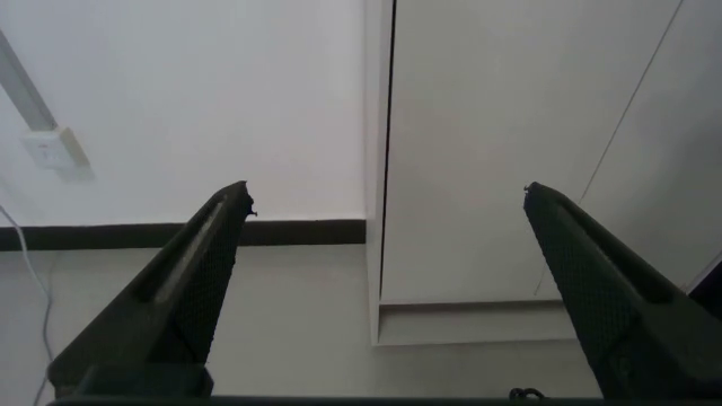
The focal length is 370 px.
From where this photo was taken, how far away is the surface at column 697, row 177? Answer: about 40.6 cm
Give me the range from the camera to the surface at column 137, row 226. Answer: about 72.5 cm
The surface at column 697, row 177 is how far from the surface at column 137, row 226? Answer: about 88.6 cm
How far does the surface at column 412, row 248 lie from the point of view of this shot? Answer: about 46.4 cm
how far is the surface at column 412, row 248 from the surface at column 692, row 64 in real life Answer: about 32.8 cm
